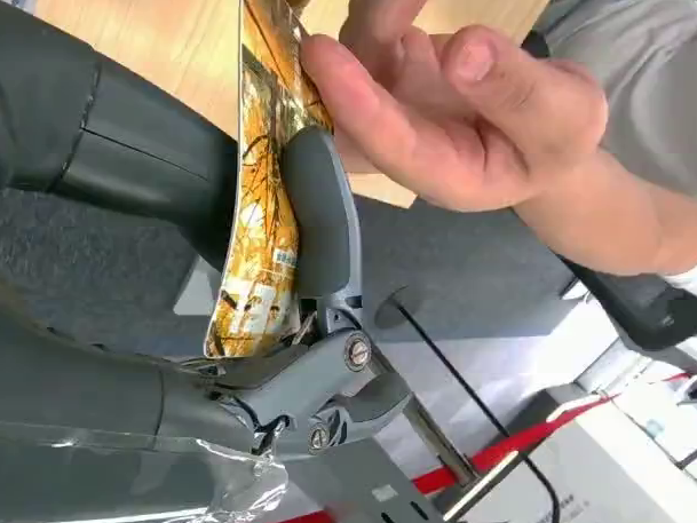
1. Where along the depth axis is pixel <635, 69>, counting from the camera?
Approximately 79.6 centimeters.
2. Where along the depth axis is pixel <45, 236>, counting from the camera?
Approximately 121.2 centimeters.
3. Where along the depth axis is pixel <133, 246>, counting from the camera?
Approximately 139.5 centimeters.
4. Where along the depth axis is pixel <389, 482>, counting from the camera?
Approximately 120.8 centimeters.
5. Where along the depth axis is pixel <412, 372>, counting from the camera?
Approximately 334.7 centimeters.
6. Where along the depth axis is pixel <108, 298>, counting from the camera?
Approximately 147.1 centimeters.
